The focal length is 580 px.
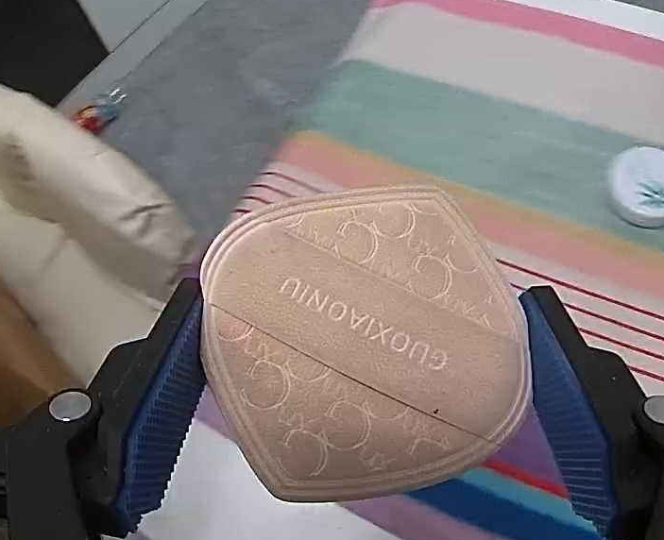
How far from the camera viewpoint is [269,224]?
116 mm

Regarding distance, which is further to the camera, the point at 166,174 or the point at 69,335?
the point at 166,174

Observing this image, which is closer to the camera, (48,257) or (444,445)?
(444,445)

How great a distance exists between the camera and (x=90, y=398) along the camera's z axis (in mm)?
80

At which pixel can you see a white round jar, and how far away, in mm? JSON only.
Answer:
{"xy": [644, 188], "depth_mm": 333}

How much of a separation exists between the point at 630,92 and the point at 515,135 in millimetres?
102

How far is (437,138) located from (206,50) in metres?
0.99

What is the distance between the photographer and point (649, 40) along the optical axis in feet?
1.32

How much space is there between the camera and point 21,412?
0.32 meters

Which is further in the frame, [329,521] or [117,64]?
[117,64]

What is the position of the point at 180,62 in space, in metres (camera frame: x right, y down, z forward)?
(-0.351, -0.461, 1.236)

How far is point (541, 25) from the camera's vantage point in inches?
17.20

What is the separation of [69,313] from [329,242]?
0.42 m

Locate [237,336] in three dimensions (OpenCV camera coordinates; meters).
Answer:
(-0.018, 0.013, 0.110)

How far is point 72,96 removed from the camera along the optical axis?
3.848 ft

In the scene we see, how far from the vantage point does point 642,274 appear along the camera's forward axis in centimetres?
32.5

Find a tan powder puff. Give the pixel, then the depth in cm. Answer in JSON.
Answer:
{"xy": [359, 343], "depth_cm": 10.9}

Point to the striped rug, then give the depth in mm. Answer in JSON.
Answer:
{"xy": [547, 134], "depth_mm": 388}

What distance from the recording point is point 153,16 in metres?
1.23

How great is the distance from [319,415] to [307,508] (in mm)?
236
